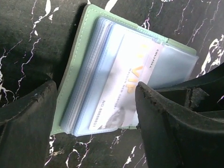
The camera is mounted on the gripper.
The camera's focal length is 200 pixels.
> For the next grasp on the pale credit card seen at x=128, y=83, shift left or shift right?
right
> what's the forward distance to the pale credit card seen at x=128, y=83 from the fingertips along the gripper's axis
15 mm
